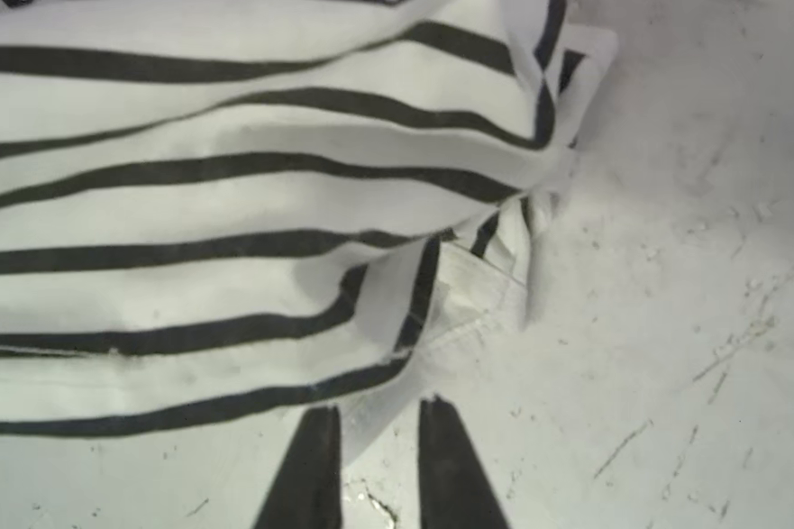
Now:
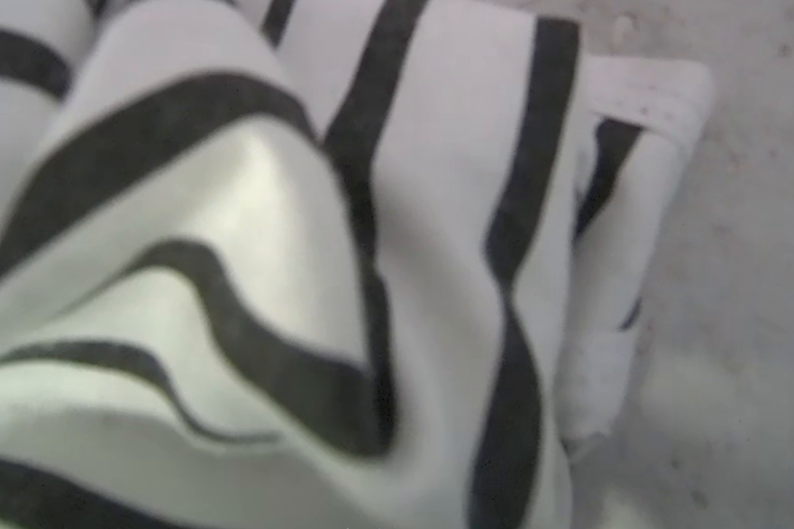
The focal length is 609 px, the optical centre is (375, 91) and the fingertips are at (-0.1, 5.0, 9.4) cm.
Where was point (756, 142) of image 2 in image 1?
[634, 66]
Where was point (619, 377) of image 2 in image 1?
[563, 178]
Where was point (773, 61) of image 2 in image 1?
[645, 27]
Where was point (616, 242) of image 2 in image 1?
[570, 105]
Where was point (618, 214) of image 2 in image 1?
[572, 92]
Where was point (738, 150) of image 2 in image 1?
[626, 70]
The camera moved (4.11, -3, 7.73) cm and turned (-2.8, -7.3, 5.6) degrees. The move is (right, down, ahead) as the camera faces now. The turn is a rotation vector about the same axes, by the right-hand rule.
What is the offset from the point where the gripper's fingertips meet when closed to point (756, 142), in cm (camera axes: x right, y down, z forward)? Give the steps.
Match in image 1: (634, 66)
Lens distortion: small
Corrected for the turn = (634, 66) rotated by (2.8, 7.3, -5.6) degrees = (727, 3)
Shift in y = 3 - 142 = -139 px
Pixels from centre = 3 - 91 = -88 px
Depth = (focal length * move down - pixels from centre * move ahead) / shift = (609 * (-3) - (-88) * 7.73) / (-139) = (-1827 - (-680.24)) / (-139) = -1146.76 / (-139) = 8.3 cm
Right of the camera = (x - centre x) * depth / focal length = (756 - 375) * 8.3 / 609 = 5.2 cm
Down from the camera = (y - centre y) * depth / focal length = (142 - 91) * 8.3 / 609 = 0.7 cm
From the fingertips = (right, down, depth) - fingertips = (5.2, 0.7, 8.3) - (-0.1, 5.0, 9.4) = (5.3, -4.3, -1.1) cm
If I closed now, would that point be between the fingertips? no
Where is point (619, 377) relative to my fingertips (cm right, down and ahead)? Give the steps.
Match in image 1: (563, 178)
Lens distortion: small
Corrected for the turn = (563, 178) rotated by (2.8, 7.3, -5.6) degrees = (657, 128)
Shift in y = 128 - 377 = -249 px
Pixels from centre = 128 - 91 = 37 px
Depth = (focal length * move down - pixels from centre * move ahead) / shift = (609 * (-3) - 37 * 7.73) / (-249) = (-1827 - 286.01) / (-249) = -2113.01 / (-249) = 8.5 cm
Right of the camera: about 3.4 cm
Down from the camera: about 3.8 cm
From the fingertips = (right, down, depth) - fingertips = (3.4, 3.8, 8.5) - (-0.1, 5.0, 9.4) = (3.5, -1.2, -0.9) cm
If I closed now, would that point be between the fingertips? maybe
